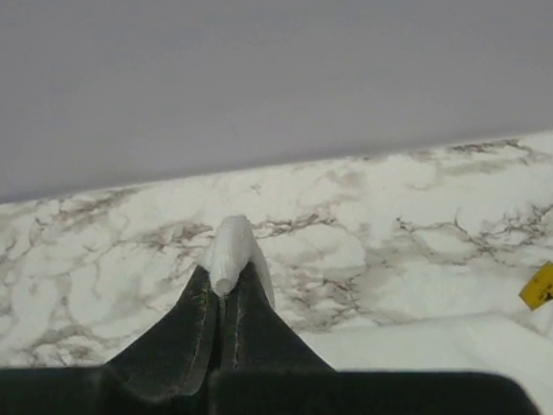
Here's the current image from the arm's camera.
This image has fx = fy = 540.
Question: Please report the distance between the lens and the spot at (402, 189). No need to be exact.
Answer: 0.54 m

Question: How far back from the spot at (529, 361) is the spot at (153, 236) along the optical axis? No need to be exact.
Answer: 0.21 m

Question: So how far is the spot at (529, 361) from the spot at (153, 236)? No need to be exact.
Answer: 0.41 m

Question: In the actual world, the spot at (531, 116) is how far from the spot at (145, 97)? No need to be exact.
Answer: 0.38 m

